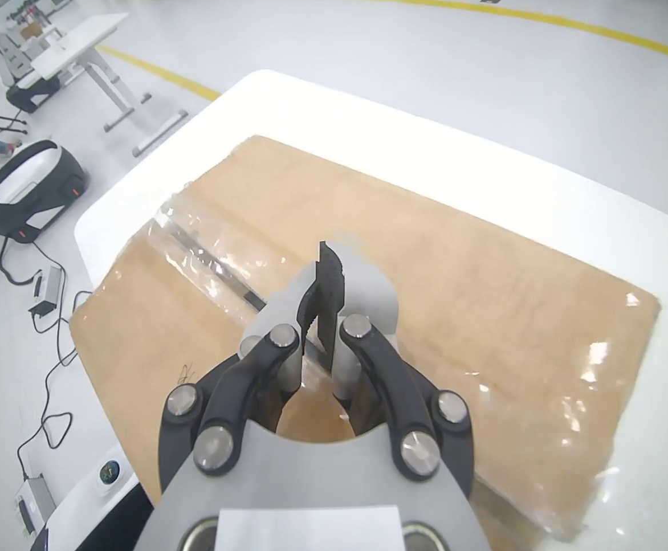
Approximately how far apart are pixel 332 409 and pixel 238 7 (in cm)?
384.9

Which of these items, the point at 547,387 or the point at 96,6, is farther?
the point at 96,6

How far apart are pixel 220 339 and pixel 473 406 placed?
14.1 cm

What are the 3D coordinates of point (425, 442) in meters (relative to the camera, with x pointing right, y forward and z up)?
(0.019, 0.059, -0.036)

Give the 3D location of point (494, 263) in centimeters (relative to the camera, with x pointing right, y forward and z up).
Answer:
(8.6, 14.8, 0.6)

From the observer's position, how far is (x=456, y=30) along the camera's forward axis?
4.960ft

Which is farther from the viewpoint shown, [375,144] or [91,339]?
[375,144]

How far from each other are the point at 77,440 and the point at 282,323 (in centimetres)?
148.2

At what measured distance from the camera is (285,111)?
1.747 feet

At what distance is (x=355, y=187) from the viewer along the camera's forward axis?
19.4 cm

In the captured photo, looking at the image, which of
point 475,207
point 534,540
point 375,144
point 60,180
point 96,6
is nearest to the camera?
point 534,540

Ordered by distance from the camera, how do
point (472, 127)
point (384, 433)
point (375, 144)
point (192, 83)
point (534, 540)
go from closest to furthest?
point (384, 433) → point (534, 540) → point (375, 144) → point (472, 127) → point (192, 83)

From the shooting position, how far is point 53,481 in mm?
936

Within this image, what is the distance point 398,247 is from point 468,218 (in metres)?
0.046

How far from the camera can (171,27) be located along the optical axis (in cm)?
274.4

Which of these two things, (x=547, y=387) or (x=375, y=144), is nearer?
(x=547, y=387)

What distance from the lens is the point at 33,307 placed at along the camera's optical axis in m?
1.271

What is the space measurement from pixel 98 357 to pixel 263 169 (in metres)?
0.192

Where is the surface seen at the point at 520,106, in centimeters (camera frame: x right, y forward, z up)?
(84.0, 116.3, 75.7)

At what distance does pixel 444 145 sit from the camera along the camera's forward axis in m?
0.397

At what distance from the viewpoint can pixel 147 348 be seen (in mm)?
180

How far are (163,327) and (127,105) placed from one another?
9.244ft

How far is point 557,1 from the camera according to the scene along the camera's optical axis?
4.680 ft
